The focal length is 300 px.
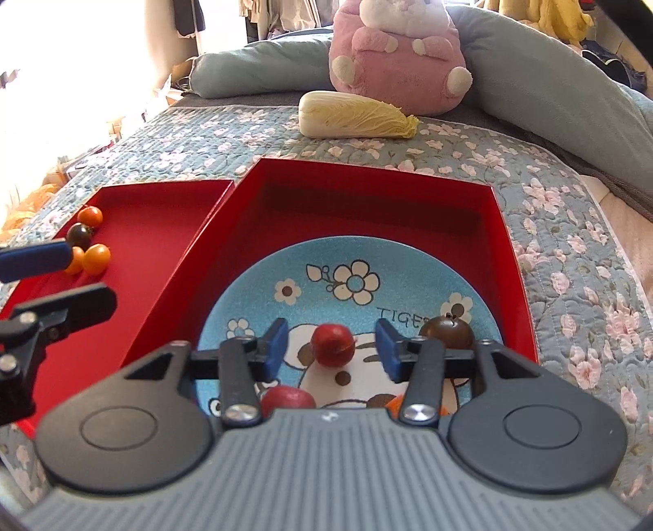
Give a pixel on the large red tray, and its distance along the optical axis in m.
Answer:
[367, 204], 0.302 m

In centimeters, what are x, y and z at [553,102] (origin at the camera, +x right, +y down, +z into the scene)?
(46.4, -31.2, 45.1)

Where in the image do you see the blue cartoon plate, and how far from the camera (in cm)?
(261, 294), 23.0 cm

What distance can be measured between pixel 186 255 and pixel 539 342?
28.8 centimetres

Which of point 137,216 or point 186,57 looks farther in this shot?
point 186,57

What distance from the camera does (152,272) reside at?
0.888 feet

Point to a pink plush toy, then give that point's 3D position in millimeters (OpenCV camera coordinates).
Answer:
(398, 53), at (134, -397, 505)

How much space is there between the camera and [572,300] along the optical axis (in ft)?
0.74

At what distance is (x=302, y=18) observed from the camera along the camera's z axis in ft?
5.74

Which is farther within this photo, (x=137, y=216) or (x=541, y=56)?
(x=541, y=56)

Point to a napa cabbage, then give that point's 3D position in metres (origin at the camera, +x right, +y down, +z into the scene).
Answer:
(355, 114), at (0.038, -0.219, 0.452)

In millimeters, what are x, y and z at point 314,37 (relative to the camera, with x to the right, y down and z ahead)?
(-48, -581, 676)

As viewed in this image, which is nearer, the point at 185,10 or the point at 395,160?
the point at 395,160

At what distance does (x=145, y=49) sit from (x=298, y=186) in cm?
204.6

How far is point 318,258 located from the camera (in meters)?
0.25

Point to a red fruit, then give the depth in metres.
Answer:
(333,343), 0.174 metres

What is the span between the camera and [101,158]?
0.50 m

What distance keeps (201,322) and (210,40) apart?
251.7 cm

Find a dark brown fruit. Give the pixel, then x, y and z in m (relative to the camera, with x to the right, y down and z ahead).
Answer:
(447,331), at (0.075, 0.052, 0.182)

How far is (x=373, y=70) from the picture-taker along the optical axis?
20.64 inches

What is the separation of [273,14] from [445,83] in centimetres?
207.2

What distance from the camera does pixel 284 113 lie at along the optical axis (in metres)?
0.59

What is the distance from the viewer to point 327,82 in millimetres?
688
